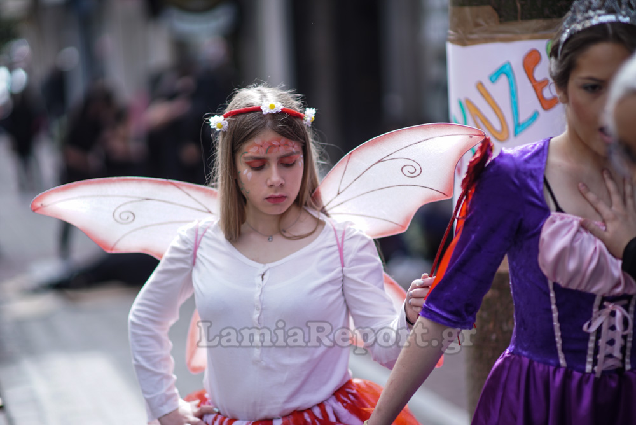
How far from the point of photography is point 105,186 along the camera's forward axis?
498 centimetres

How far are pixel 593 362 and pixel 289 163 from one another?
1.34 metres

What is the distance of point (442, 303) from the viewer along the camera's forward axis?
362cm

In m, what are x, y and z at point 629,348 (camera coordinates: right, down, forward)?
(0.78, 0.34, 3.48)

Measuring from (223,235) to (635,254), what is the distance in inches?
69.4

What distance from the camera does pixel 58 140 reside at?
37.7 meters

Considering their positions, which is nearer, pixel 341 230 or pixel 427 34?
pixel 341 230

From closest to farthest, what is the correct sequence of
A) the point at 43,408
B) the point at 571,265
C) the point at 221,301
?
the point at 571,265 → the point at 221,301 → the point at 43,408

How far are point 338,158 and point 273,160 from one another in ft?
55.5

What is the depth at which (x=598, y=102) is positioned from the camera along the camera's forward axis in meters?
3.21

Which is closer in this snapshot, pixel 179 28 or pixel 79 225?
pixel 79 225

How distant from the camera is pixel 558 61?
3.39 meters

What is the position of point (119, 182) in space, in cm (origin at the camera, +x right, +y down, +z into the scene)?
(-71, -11, 498)

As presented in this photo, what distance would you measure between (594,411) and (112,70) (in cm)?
3446

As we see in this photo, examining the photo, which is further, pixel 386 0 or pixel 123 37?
pixel 123 37

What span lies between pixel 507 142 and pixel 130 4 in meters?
27.8

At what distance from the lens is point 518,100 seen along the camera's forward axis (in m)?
4.84

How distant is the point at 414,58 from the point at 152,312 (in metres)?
14.3

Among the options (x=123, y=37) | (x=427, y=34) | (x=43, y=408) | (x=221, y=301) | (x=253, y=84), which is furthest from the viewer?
(x=123, y=37)

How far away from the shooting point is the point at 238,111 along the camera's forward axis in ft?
15.0

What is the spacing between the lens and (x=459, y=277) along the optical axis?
3.59m

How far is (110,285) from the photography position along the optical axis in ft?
51.1

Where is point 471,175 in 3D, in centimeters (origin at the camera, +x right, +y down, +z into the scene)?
(40, -10, 364)
